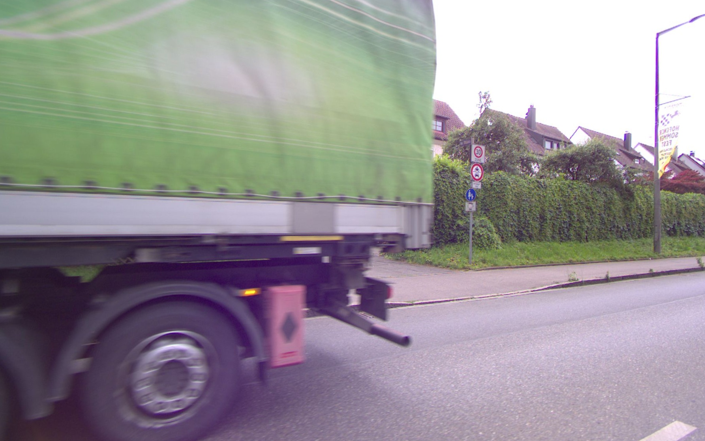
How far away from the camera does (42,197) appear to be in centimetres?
219

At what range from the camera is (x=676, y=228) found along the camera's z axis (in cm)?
2610

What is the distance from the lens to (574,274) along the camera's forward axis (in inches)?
464

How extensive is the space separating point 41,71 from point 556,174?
21259 mm

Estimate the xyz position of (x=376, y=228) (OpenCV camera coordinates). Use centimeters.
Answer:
(21, 6, 329)

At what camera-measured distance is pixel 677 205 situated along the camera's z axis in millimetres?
25648

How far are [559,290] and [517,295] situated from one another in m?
1.44

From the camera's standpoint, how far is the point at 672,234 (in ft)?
82.9

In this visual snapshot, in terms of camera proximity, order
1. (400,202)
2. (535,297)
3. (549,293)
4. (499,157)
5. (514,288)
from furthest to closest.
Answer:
(499,157), (514,288), (549,293), (535,297), (400,202)

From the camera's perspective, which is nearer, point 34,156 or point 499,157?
point 34,156

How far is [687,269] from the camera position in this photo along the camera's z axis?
48.1ft

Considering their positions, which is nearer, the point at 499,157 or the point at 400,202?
the point at 400,202

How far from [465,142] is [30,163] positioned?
11.3ft

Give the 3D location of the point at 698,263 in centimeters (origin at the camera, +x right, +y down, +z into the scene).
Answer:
(1385, 164, 1563)

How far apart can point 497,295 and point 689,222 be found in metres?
27.1

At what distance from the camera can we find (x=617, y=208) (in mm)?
21323

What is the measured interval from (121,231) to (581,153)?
23.0m

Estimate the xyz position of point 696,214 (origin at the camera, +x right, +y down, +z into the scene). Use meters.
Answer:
(24.28, -0.41, 27.51)

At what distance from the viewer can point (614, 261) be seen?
50.1 feet

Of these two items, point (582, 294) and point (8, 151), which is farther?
point (582, 294)

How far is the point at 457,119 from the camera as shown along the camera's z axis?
12.8 feet

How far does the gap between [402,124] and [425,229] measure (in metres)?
0.96

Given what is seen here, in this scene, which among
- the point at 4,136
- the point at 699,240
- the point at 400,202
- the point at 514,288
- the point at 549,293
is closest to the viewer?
the point at 4,136
